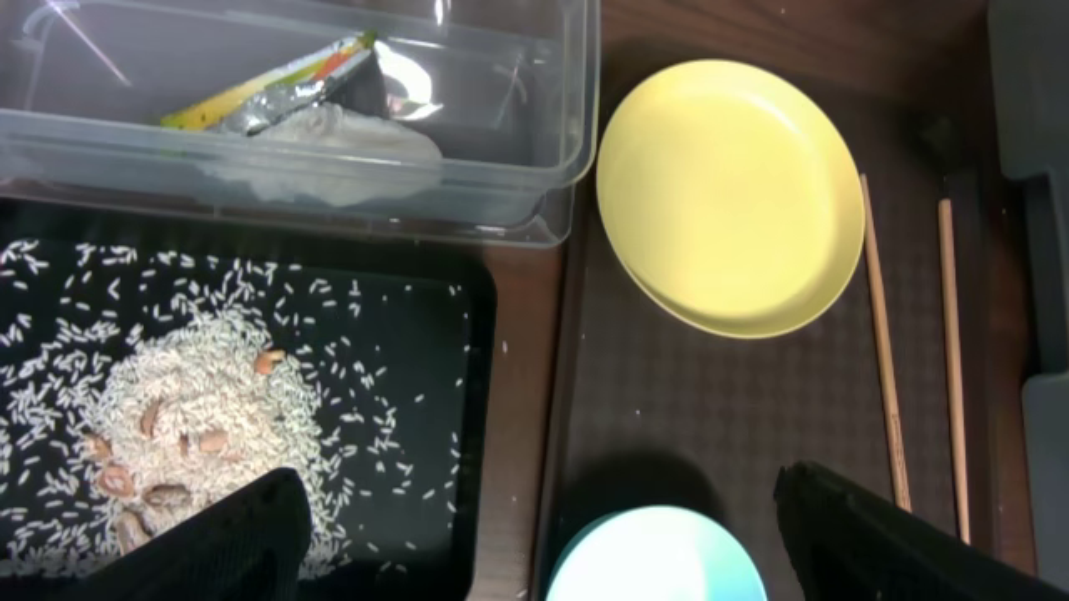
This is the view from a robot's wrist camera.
Query: If the image were mistakenly rotated 180 degrees, which side of centre would the plate located at (x=732, y=202) land on, right or left?
Result: left
Query: Which way should the gripper drift, right or left, to bump into the plate located at (x=732, y=202)?
Result: right
